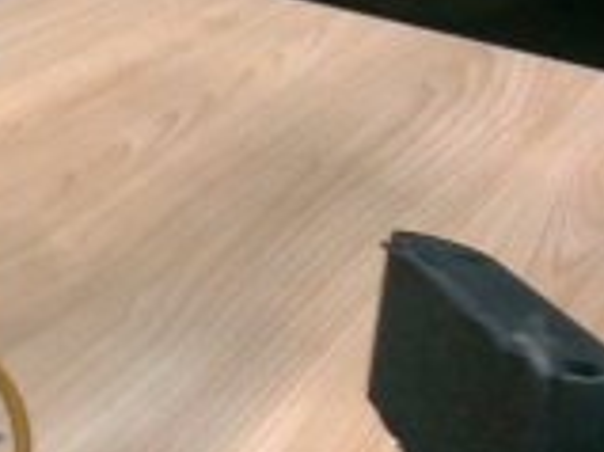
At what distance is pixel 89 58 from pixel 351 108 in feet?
0.588

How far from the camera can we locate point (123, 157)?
0.441m

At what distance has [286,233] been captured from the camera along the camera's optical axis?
39.7cm

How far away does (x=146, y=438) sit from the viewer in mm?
278

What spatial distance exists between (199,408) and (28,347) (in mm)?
73

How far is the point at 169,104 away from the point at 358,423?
0.879 ft

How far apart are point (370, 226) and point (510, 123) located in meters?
0.150

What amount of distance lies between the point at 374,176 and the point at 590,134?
0.142 metres

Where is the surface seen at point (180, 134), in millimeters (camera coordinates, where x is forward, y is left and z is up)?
(469, 70, 52)

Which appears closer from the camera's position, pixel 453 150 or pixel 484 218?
pixel 484 218

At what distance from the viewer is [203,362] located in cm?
31.4

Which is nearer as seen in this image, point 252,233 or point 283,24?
point 252,233

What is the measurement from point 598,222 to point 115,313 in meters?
0.239

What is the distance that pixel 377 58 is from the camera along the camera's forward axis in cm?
59.0

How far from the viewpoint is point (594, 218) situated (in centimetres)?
43.8

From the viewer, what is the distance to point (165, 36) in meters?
0.593

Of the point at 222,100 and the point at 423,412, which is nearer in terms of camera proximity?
the point at 423,412

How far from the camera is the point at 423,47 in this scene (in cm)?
61.4

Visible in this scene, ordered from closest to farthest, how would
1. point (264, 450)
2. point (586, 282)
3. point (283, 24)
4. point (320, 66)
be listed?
point (264, 450) < point (586, 282) < point (320, 66) < point (283, 24)

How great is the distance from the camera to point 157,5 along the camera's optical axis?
64.8 cm

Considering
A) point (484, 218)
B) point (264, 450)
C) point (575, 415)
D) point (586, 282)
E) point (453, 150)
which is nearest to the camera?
point (575, 415)

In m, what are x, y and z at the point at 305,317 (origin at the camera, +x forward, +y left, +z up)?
(0.346, 0.000, -0.037)

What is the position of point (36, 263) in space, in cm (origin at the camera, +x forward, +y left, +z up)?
(35.4, 11.8, -1.6)
